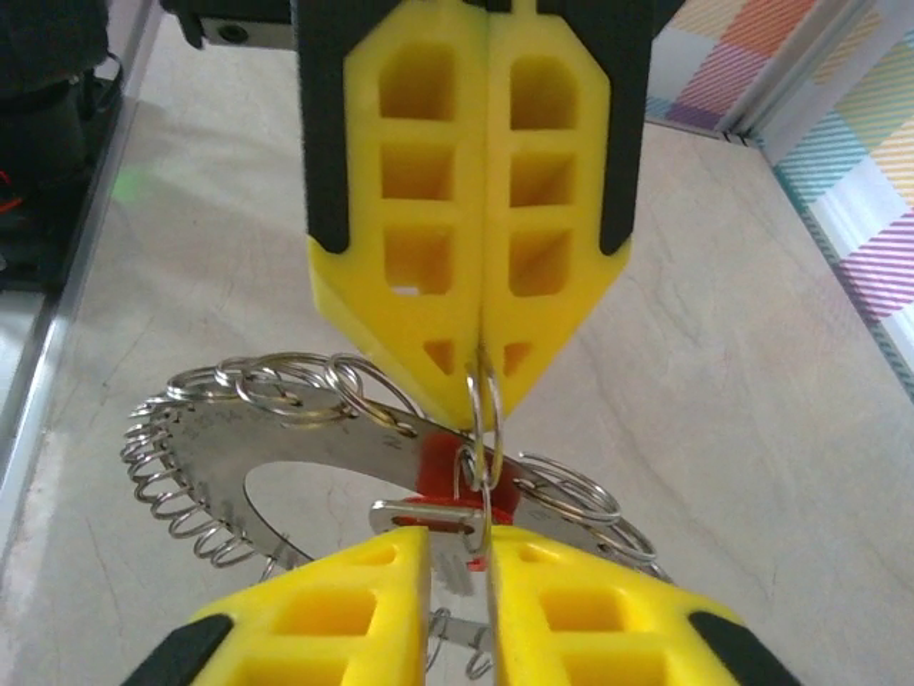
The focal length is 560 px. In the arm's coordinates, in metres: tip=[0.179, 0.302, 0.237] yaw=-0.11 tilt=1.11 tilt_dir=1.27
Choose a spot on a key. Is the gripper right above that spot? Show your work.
Key: pixel (407, 513)
Going straight down, the gripper lands at: (297, 676)
Gap right in the picture ≈ -0.007 m, after correcting for the viewing angle (in raw pixels, the point is right of the landing spot)
Gap up in the picture ≈ 0.009 m
Picture right, in the arm's axes = (cos(yaw), sin(yaw)) = (cos(-0.11), sin(-0.11)) = (0.994, -0.110)
Picture up, in the arm's axes = (-sin(yaw), cos(yaw)) = (0.110, 0.994)
Move = gap right × picture right + gap up × picture up = -0.007 × (0.994, -0.110) + 0.009 × (0.110, 0.994) = (-0.006, 0.010) m
New position = tip + move = (0.179, 0.302) + (-0.006, 0.010) = (0.173, 0.312) m
Length of the move = √((-0.006)² + 0.010²) = 0.012 m
Lined up (within 0.02 m)? 0.012 < 0.02, so yes
